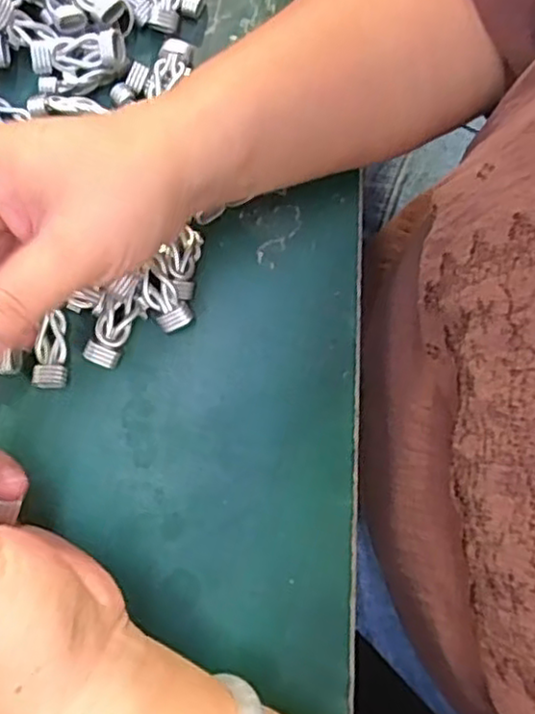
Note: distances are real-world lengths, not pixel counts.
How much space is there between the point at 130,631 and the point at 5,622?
53 mm

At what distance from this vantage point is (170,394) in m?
0.29

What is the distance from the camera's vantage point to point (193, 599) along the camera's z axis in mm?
284

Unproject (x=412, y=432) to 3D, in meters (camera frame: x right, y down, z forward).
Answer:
(0.064, 0.033, 0.320)

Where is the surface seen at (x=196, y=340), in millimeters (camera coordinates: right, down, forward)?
(-33, -8, 298)

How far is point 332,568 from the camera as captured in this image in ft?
0.95

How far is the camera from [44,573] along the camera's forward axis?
19.5 cm

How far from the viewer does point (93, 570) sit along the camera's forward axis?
0.768 feet

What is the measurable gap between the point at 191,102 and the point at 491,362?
0.434ft

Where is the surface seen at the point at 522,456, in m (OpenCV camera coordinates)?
(0.074, 0.029, 0.214)

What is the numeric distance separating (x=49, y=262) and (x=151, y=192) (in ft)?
0.13

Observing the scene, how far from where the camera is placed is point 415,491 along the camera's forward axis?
31.9 cm

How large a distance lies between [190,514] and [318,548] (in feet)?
0.18

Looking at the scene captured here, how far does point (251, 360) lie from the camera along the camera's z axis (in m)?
0.30

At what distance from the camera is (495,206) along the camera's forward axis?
0.23 m

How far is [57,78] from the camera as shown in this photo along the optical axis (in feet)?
0.97

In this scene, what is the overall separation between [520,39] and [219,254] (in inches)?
5.88
